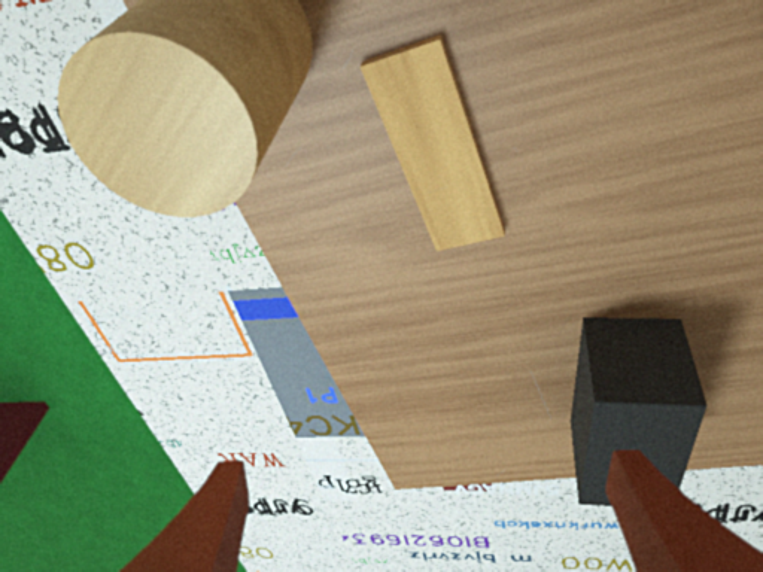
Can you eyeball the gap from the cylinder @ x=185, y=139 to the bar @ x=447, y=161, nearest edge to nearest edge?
2 cm
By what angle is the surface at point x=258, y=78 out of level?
90°
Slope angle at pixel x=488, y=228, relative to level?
0°
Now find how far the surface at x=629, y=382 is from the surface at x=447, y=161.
12 cm
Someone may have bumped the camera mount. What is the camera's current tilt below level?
48°
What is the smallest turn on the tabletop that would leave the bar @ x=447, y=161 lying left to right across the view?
68°
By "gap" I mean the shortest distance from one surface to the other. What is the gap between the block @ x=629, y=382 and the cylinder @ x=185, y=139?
17 cm
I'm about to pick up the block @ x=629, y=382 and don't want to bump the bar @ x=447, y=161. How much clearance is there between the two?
6 cm
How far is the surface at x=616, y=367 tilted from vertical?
0°
